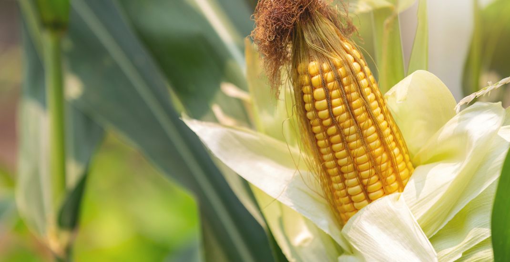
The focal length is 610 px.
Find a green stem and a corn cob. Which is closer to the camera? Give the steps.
Green stem: pixel (55, 113), depth ≈ 70.7 cm
Corn cob: pixel (352, 132), depth ≈ 48.4 cm
Depths: 48.4 < 70.7
Closer to the camera: corn cob
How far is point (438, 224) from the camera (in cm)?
48.6
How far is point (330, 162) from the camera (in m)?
0.496
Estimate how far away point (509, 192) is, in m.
0.439
